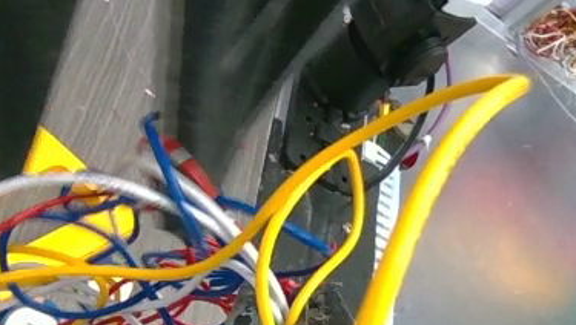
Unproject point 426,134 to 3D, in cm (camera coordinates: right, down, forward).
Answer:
(13.1, -2.6, 62.6)

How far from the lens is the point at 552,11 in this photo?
2.738 ft

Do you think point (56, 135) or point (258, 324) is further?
point (56, 135)

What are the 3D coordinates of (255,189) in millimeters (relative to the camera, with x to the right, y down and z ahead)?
(-23, 20, 483)

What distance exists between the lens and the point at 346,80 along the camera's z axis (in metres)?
0.533

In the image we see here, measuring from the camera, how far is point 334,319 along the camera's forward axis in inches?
4.38

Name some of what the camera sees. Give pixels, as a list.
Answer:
- yellow cable [393, 256]

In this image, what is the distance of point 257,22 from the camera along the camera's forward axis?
0.455 feet

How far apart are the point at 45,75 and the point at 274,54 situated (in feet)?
0.180

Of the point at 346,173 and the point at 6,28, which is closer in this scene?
the point at 6,28

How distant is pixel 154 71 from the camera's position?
0.486 meters

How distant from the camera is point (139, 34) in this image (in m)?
0.494

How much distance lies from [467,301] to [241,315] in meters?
0.475

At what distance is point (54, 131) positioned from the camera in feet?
1.356

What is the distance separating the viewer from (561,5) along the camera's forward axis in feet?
2.718

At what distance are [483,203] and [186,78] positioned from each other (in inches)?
21.88

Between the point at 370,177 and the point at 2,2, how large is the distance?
1.419 ft

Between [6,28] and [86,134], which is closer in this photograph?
[6,28]
